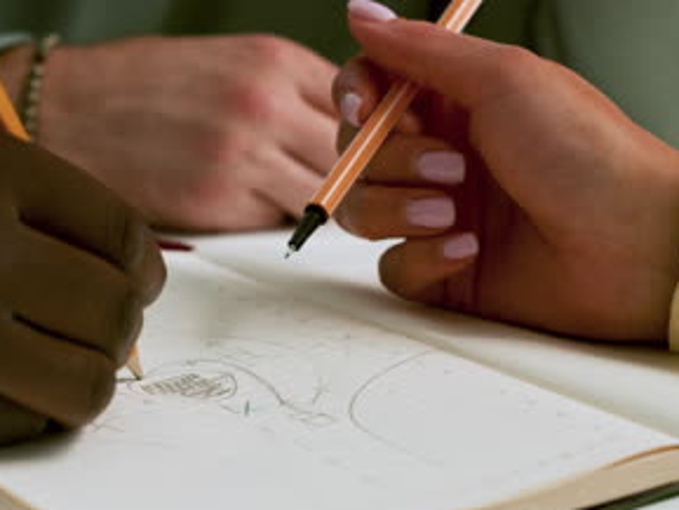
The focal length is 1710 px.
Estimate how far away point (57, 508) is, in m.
0.311
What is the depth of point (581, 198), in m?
0.426
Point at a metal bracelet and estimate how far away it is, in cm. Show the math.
Location: (36, 83)
Edge pixels: (27, 130), (45, 36)
Size in pixels = sqrt((45 - 27)**2 + (130 - 36)**2) = 96 px
Actual size ~ 3.5 cm
Distance from the camera = focal length * actual size / size in pixels = 1710 * 3.5 / 96 = 62.3 cm
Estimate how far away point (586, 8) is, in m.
0.655
